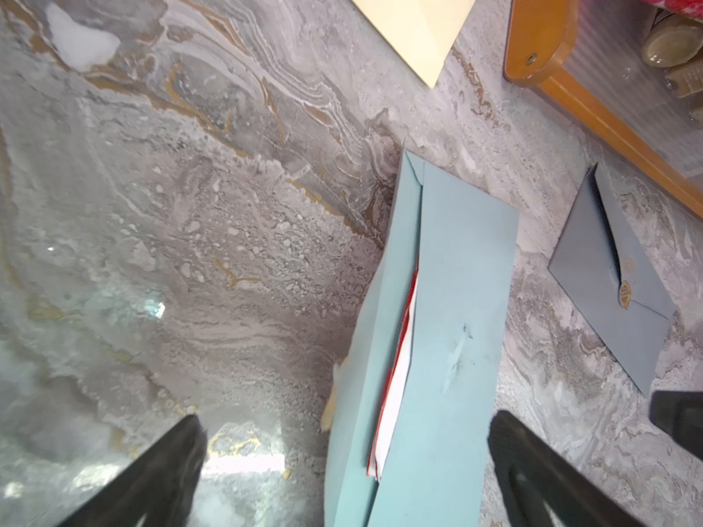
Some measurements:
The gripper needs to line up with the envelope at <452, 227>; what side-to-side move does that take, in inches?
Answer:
Right 2.6in.
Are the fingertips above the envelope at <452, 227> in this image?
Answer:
No.
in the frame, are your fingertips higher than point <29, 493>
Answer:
Yes.
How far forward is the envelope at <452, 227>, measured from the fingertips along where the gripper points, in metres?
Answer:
0.110m.
